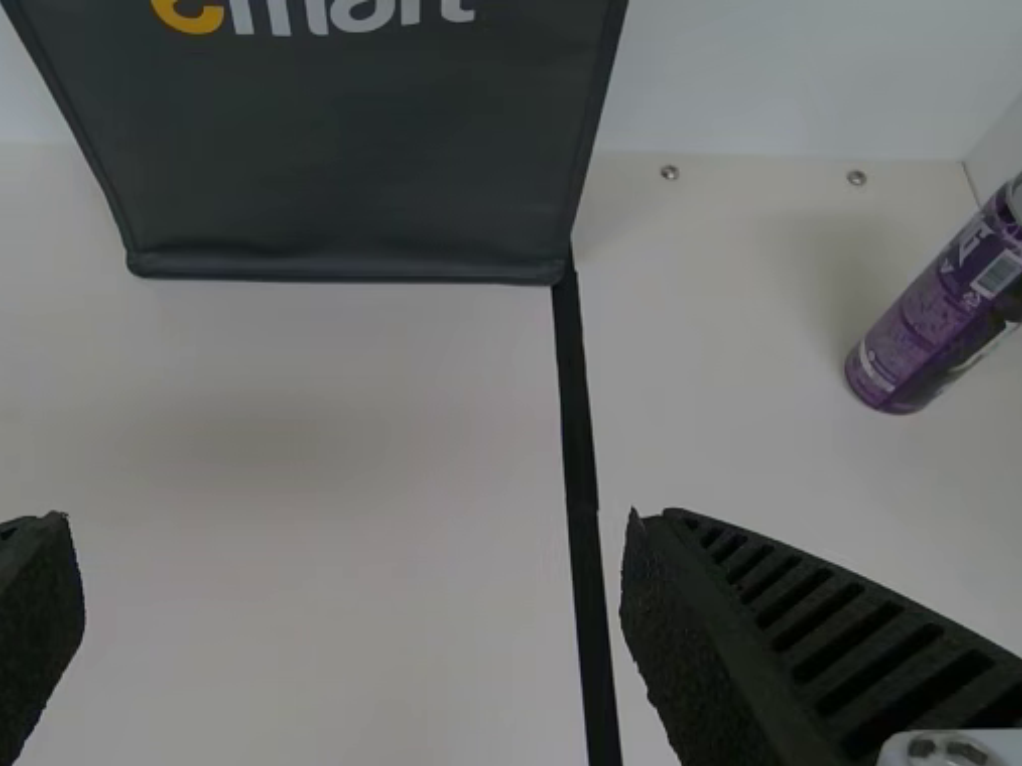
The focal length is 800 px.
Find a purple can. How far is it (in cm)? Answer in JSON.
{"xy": [952, 303], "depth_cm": 41.8}
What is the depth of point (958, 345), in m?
0.431
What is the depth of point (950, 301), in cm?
41.8
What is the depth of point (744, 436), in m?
0.495
